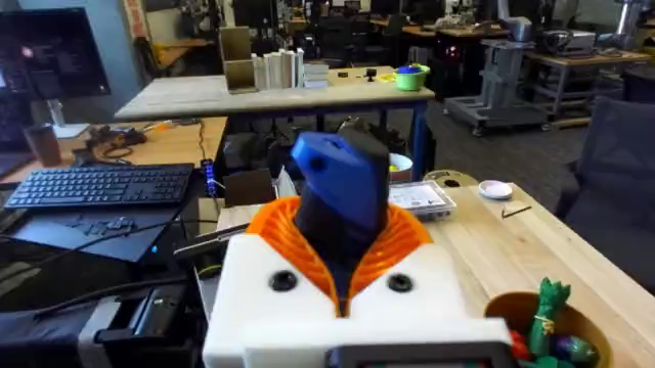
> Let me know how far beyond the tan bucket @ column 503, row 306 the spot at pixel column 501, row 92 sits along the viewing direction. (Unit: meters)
3.09
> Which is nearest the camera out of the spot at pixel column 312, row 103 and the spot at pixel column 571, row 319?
spot at pixel column 571, row 319
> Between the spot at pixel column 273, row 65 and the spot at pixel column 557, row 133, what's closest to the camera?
spot at pixel column 273, row 65
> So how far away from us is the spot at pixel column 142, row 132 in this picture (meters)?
1.55
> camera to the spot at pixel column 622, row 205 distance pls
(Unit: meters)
1.38
